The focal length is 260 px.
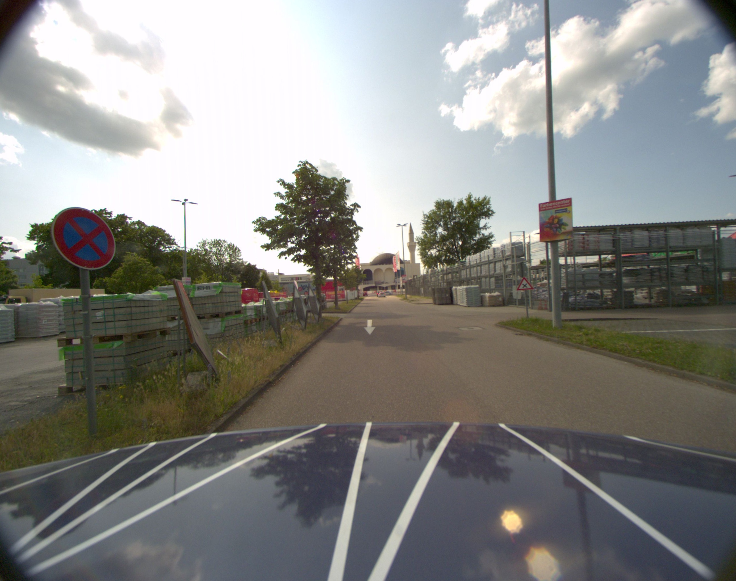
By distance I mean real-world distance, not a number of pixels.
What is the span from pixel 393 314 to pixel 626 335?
38.4ft

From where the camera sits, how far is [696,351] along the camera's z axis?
16.9 feet

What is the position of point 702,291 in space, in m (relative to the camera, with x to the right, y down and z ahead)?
(19.71, -0.10, 15.31)

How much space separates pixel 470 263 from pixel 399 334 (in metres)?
18.8

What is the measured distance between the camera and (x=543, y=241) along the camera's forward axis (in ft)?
26.1

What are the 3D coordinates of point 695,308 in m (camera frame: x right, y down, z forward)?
(17.63, 0.80, 13.97)

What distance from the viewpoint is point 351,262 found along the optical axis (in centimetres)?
2098

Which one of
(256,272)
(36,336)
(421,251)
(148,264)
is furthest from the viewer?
(256,272)

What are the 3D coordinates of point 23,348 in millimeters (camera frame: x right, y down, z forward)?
(-14771, 2349, 11030)

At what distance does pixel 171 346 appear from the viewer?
3611 millimetres

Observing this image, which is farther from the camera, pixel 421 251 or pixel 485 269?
pixel 421 251

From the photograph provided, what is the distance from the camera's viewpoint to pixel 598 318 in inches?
461

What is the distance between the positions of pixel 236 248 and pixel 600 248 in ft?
262

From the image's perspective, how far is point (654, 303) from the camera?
1469cm

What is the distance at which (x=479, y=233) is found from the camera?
5531 centimetres

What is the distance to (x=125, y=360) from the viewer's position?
416cm

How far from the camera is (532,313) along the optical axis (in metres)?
14.4

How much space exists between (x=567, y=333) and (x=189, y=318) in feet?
35.3

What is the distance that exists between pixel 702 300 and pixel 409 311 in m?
16.8

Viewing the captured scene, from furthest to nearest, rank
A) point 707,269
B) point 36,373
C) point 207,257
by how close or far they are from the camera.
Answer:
point 207,257 > point 707,269 > point 36,373

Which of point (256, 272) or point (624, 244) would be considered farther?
point (256, 272)

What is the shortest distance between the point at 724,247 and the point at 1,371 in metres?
31.2

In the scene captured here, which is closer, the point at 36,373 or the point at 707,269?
the point at 36,373
